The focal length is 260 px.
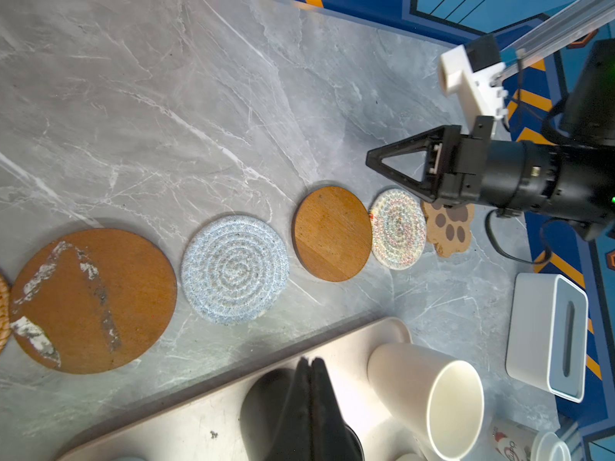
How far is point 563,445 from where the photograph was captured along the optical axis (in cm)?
36.2

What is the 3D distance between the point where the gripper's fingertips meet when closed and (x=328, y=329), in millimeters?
228

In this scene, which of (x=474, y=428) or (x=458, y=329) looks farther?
(x=458, y=329)

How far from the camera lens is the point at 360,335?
32.6 cm

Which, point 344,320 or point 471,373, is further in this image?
point 344,320

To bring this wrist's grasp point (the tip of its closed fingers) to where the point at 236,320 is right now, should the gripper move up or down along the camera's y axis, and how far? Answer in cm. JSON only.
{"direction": "down", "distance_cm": 3.6}

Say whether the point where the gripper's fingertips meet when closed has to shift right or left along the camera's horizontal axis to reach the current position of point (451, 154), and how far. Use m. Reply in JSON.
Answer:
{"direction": "right", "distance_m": 0.128}

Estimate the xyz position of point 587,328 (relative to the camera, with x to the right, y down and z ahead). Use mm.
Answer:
(550, 179, 502)

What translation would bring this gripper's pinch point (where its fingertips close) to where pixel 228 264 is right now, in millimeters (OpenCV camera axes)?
(-81, -17, 168)

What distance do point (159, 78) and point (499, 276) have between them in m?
0.58

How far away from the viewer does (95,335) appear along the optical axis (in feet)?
0.70

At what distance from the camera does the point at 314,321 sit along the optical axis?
1.004ft

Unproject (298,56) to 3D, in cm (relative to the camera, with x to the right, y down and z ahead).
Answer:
(-1.2, -20.7, 32.5)

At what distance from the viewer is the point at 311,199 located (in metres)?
0.30

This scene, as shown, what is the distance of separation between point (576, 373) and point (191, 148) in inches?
26.77

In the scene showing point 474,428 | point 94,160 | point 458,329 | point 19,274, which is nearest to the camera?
point 19,274

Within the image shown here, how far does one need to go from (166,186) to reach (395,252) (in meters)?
0.29

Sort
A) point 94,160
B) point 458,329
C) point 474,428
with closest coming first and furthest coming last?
point 94,160 → point 474,428 → point 458,329

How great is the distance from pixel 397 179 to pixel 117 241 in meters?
0.26

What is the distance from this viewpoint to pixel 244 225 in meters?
0.27

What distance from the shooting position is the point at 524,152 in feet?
0.70

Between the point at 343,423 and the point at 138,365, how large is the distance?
0.787 ft

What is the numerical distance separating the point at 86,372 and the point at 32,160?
0.17 metres

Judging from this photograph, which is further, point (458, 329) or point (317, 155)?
point (458, 329)

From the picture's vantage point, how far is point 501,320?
458 millimetres

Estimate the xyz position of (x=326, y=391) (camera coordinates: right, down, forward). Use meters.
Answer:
(0.006, 0.044, 0.076)

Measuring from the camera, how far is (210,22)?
0.28m
